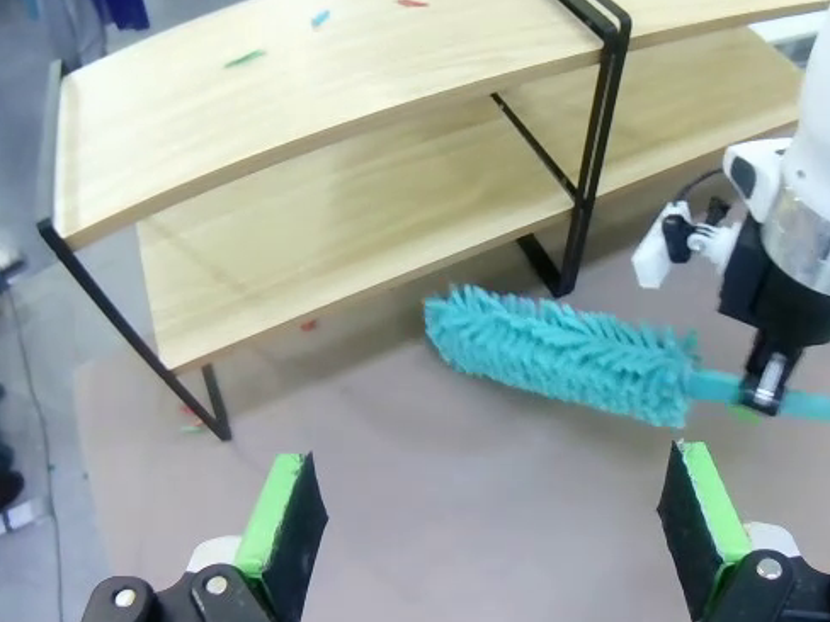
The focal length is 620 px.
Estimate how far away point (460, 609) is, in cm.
53.3
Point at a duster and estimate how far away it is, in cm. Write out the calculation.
Location: (557, 357)
Opposite edges: (570, 402), (591, 313)
Apparent size = √((591 - 570)² + (402 - 313)²) = 91 px
Real size ≈ 8.3 cm
Depth = focal length · real size / apparent size = 620 · 8.3 / 91 = 56.5 cm
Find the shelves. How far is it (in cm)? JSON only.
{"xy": [363, 72], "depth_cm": 40.2}
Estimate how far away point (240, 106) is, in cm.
38.8
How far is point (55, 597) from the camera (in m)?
1.196
